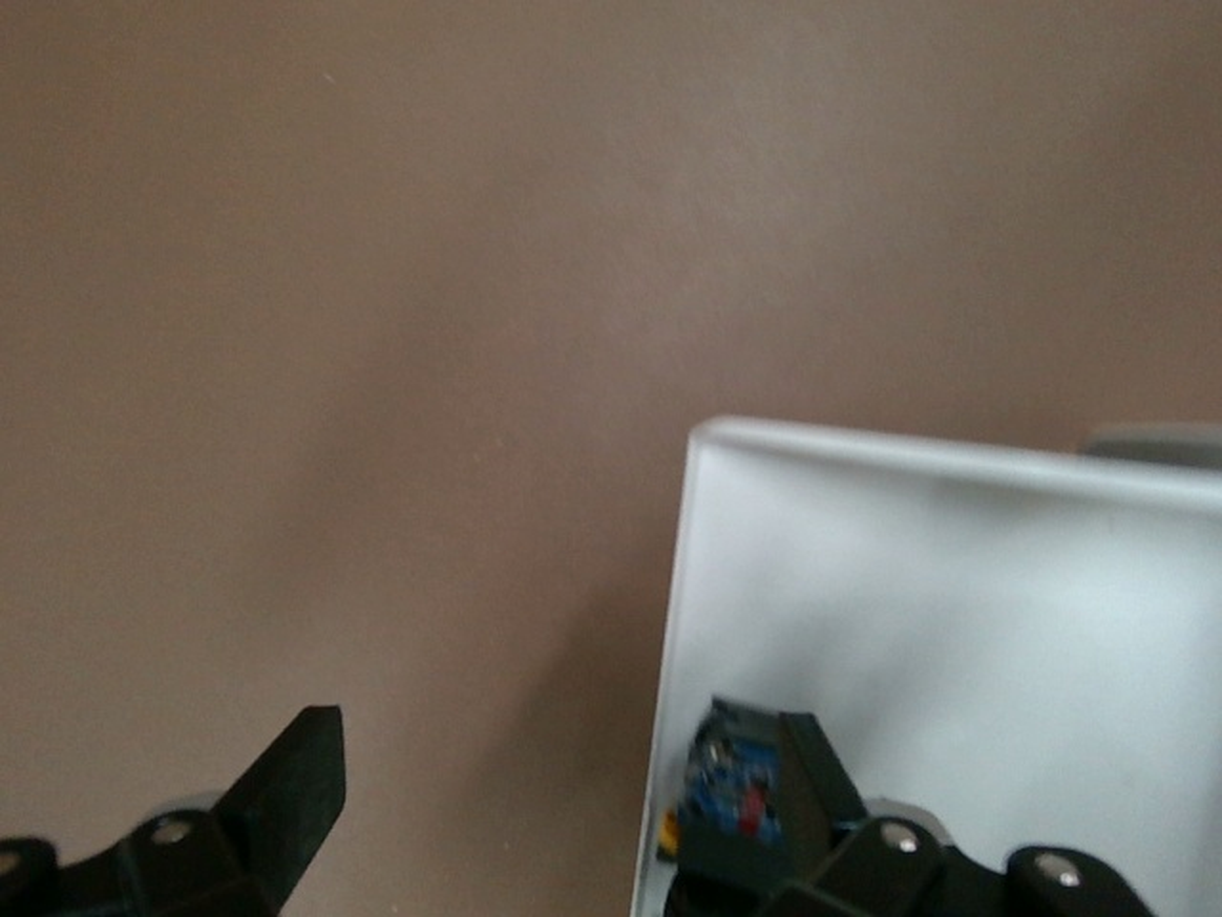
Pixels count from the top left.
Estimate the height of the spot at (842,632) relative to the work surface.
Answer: 45mm
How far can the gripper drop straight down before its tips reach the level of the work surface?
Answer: 139mm
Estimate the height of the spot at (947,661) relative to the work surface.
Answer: 58mm
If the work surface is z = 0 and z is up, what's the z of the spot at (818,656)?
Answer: 43mm
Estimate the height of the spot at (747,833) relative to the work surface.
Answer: 88mm
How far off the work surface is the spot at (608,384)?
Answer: 0mm
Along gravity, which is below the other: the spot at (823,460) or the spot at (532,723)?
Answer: the spot at (532,723)
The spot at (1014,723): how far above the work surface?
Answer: 66mm
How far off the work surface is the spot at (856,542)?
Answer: 42mm
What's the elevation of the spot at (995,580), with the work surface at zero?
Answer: 62mm
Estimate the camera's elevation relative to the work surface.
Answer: 295mm
